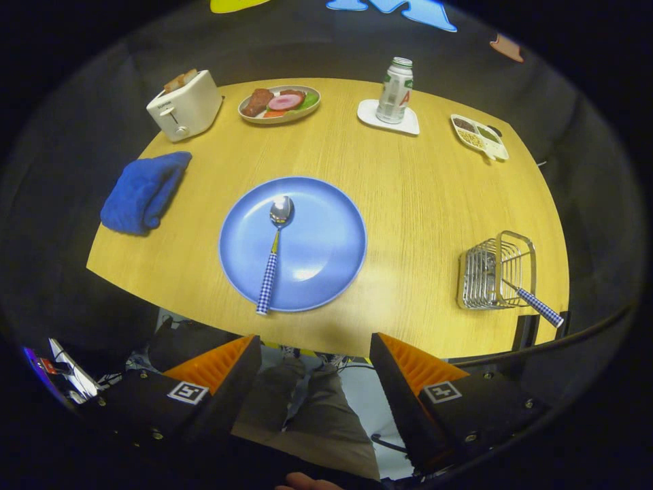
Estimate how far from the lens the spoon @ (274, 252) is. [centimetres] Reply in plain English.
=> The depth of the spoon @ (274, 252) is 29.3 centimetres.
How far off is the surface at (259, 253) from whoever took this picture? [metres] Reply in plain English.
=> In camera coordinates, the surface at (259, 253) has a depth of 0.307 metres.
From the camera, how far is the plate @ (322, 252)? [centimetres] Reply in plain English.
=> The plate @ (322, 252) sits 30.7 centimetres from the camera.
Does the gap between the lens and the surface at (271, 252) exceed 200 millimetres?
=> yes
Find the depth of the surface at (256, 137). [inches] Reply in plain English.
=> The surface at (256, 137) sits 16.2 inches from the camera.
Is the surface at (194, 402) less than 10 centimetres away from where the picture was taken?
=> yes
